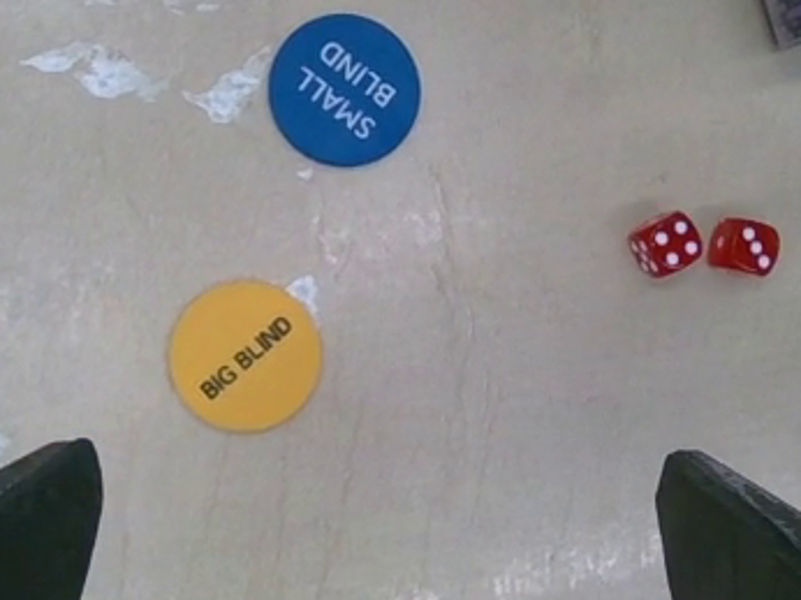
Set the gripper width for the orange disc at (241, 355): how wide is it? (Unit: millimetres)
approximately 48 millimeters
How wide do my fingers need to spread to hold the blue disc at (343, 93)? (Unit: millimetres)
approximately 49 millimeters
